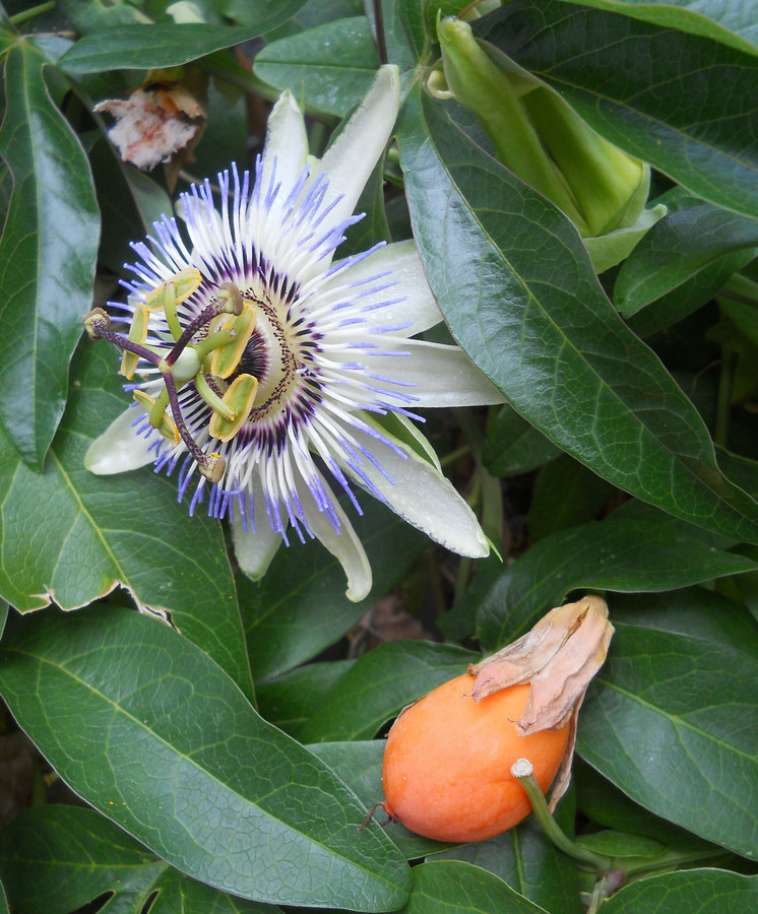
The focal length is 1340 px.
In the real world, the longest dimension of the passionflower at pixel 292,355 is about 85 mm.
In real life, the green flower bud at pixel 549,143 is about 49 mm long.
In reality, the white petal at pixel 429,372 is 11 mm wide.
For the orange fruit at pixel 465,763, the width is 31 mm.
